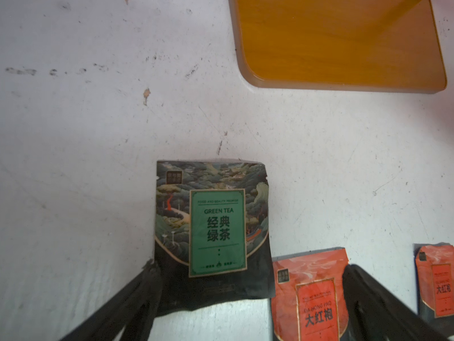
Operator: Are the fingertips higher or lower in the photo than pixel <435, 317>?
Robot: higher
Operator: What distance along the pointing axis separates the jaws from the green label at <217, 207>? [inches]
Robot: 1.7
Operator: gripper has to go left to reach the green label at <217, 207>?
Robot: yes
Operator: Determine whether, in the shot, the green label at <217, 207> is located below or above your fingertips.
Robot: above
